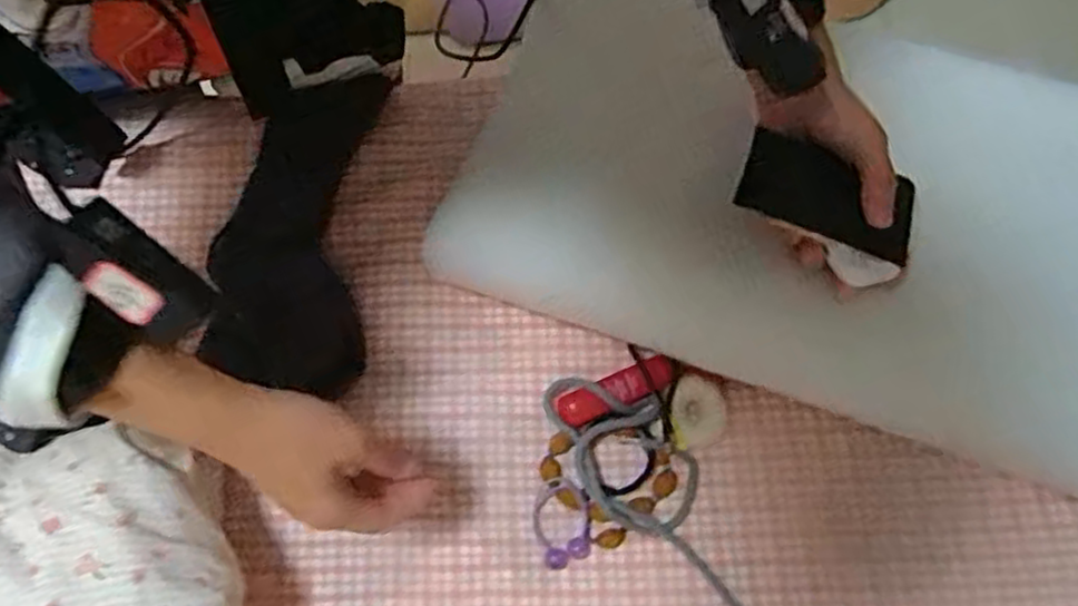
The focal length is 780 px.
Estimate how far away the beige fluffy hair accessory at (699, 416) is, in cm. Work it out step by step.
Endpoints: (695, 373), (695, 449)
Real size ≈ 5.5 cm
Size in the image = 449 - 373 = 76 px
Distance = focal length · real size / size in the image = 780 · 5.5 / 76 = 56.4 cm
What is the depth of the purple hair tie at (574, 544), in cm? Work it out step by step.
Endpoints: (553, 480), (567, 565)
Real size ≈ 6.1 cm
Size in the image = √((567 - 553)² + (565 - 480)²) = 86 px
Distance = focal length · real size / size in the image = 780 · 6.1 / 86 = 55.3 cm
